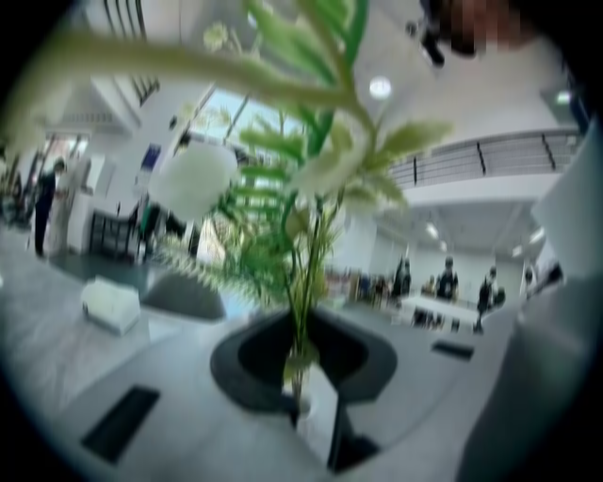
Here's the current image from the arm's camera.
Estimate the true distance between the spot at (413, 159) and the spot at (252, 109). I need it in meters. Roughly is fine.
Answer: about 4.3 meters
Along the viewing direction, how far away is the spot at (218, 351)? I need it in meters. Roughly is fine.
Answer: about 0.1 meters
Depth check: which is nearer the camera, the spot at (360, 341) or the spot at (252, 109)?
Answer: the spot at (360, 341)
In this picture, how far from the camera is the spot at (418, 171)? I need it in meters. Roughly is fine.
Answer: about 2.7 meters
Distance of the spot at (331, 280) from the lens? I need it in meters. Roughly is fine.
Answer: about 3.0 meters
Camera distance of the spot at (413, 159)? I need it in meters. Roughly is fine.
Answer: about 2.8 meters
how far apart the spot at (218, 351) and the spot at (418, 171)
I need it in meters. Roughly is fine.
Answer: about 4.2 meters
